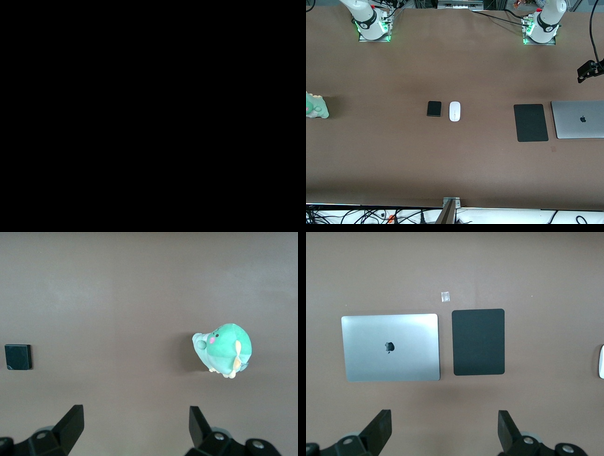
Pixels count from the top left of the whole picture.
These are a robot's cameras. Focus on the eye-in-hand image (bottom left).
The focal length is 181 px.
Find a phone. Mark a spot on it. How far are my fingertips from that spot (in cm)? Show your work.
Where the fingertips would meet: pixel (138, 410), depth ≈ 16.4 cm
Phone: pixel (18, 357), depth ≈ 58.3 cm
Forward = object depth − fingertip depth = 58.3 − 16.4 = 41.9 cm
Right of the fingertips ≈ -42.0 cm
Down from the fingertips ≈ -1.9 cm
Distance = √(forward² + right² + down²) = √(41.9² + (-42.0)² + (-1.9)²) = 59.4 cm
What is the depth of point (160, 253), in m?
0.55
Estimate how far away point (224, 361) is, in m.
0.42
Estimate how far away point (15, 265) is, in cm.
55.7
